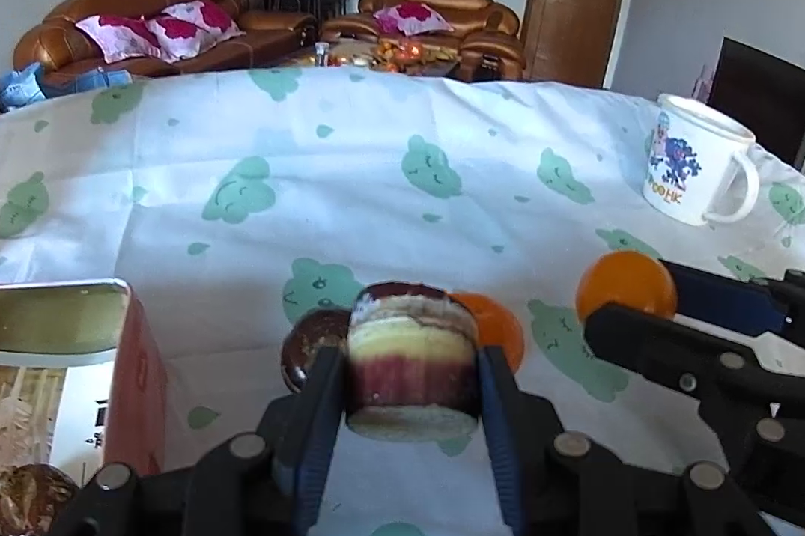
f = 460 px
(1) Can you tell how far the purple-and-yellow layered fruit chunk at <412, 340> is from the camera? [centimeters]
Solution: 10.9 centimeters.
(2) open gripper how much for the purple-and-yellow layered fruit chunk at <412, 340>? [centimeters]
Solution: 3.2 centimeters.
